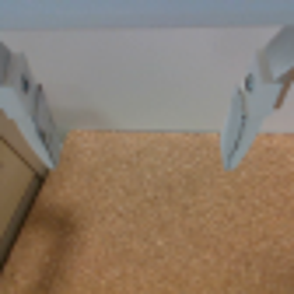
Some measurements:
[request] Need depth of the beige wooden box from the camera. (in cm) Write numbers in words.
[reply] Fifty-one centimetres.
